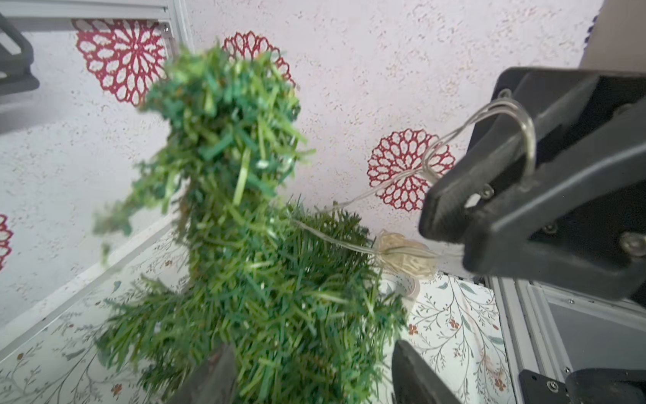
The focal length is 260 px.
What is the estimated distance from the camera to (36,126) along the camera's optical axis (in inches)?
14.68

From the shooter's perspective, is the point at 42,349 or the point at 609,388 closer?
the point at 609,388

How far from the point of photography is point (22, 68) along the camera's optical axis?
27.8 centimetres

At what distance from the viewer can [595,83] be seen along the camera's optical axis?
9.8cm

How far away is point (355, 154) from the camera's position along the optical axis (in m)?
0.560

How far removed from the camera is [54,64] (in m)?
0.375

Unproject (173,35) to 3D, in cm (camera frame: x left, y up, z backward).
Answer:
(30.9, 32.3, -53.4)

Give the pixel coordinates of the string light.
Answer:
(405,255)

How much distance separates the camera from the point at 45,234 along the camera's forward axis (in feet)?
1.344

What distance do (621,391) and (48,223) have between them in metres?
0.773

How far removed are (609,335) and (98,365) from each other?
82.8 cm

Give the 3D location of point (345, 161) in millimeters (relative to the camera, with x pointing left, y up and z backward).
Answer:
(-47, 84, -579)

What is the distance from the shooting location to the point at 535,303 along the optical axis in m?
0.489

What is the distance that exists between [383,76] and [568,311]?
1.743ft

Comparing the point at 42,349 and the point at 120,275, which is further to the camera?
the point at 120,275

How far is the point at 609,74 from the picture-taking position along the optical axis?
0.311ft

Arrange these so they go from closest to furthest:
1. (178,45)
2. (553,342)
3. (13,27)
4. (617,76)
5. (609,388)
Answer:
(617,76)
(609,388)
(13,27)
(553,342)
(178,45)

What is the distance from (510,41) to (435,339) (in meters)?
0.440
